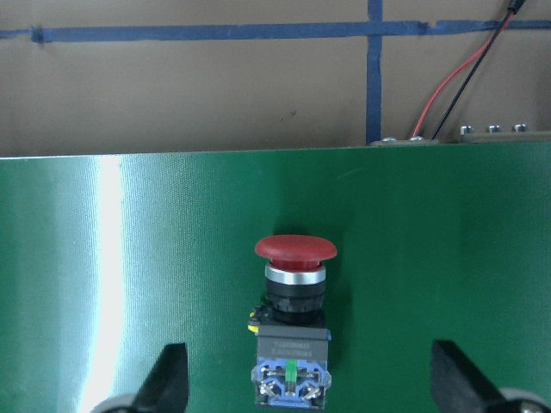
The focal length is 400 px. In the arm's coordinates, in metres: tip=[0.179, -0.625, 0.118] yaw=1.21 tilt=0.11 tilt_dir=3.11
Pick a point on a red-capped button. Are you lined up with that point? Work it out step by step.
Red-capped button: pixel (291, 253)
Where the gripper would land: (305, 333)
Error right in the picture: about -0.007 m
Error up in the picture: about 0.037 m
Picture right, in the arm's axes = (cos(yaw), sin(yaw)) = (cos(1.21), sin(1.21)) = (0.353, 0.936)
Picture up, in the arm's axes = (-sin(yaw), cos(yaw)) = (-0.936, 0.353)
Move = error right * picture right + error up * picture up = -0.007 * (0.353, 0.936) + 0.037 * (-0.936, 0.353) = (-0.037, 0.007) m
Target = tip + move = (0.179, -0.625) + (-0.037, 0.007) = (0.142, -0.618) m
Distance to move = sqrt((-0.037)^2 + 0.007^2) = 0.038 m
Lined up (within 0.02 m)? 0.038 >= 0.02, so no
